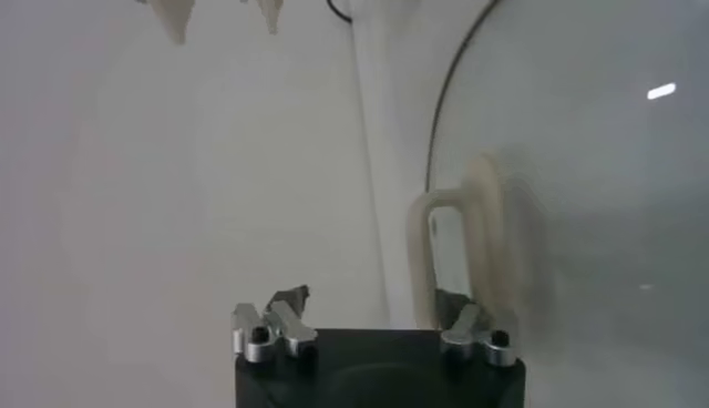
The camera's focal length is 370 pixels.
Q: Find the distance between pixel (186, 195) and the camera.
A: 0.519 meters.
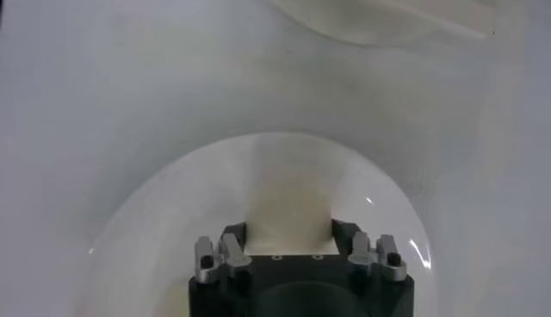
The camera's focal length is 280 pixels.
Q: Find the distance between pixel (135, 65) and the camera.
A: 0.225 meters.
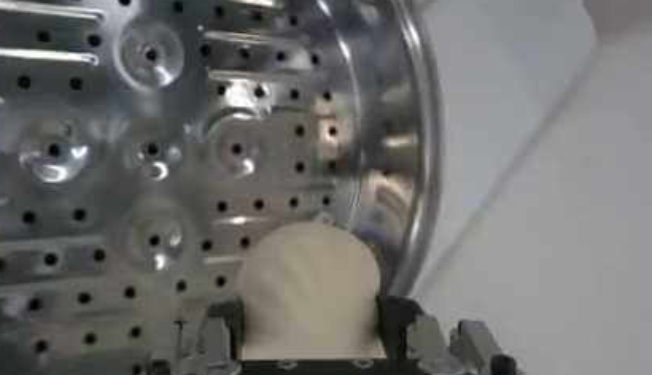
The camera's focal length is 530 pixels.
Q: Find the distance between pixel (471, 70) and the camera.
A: 0.612 meters.
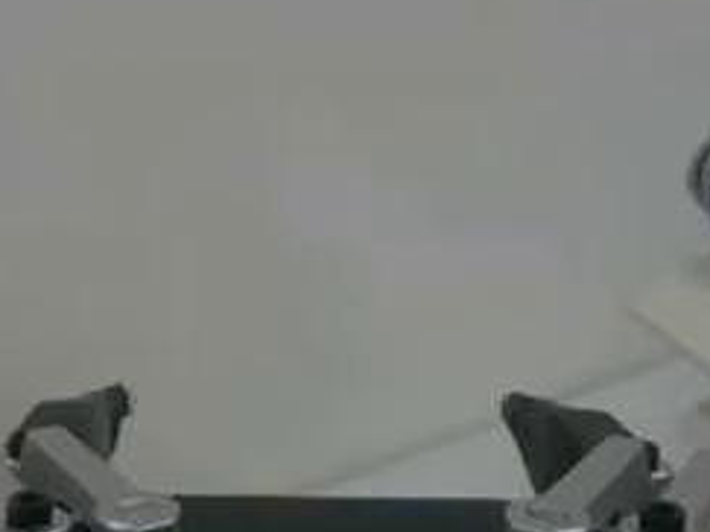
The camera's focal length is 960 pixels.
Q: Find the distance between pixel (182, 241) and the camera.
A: 0.687 meters.
